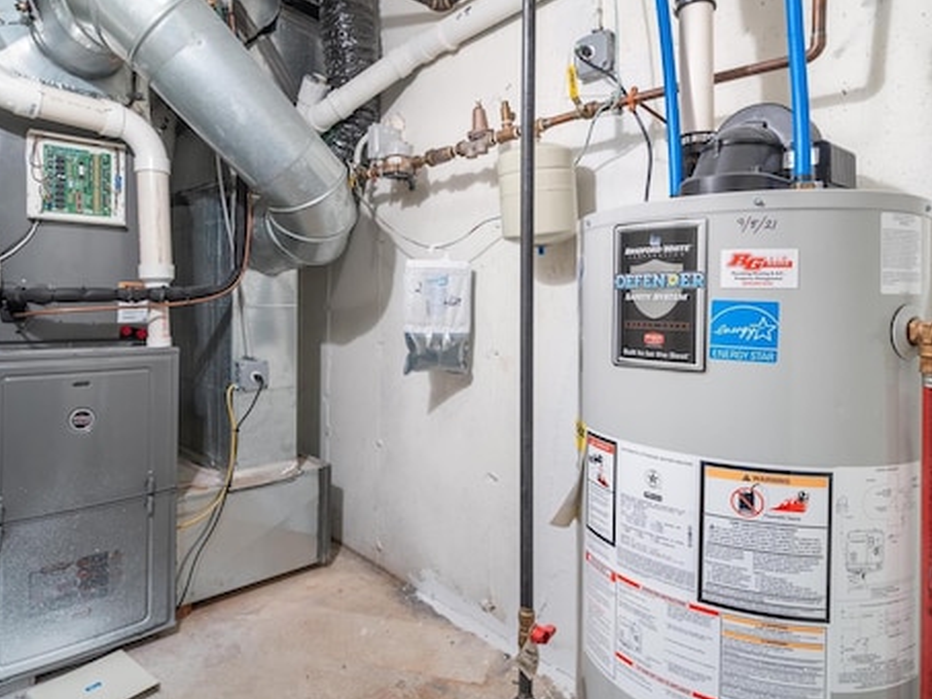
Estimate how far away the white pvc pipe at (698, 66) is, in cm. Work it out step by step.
Edges: (696, 1), (696, 133)
Actual span ≈ 22.7 cm
Span in the image = 133 - 1 = 132 px
Focal length ≈ 550 px
Depth = focal length · actual span / span in the image = 550 · 22.7 / 132 = 94.6 cm
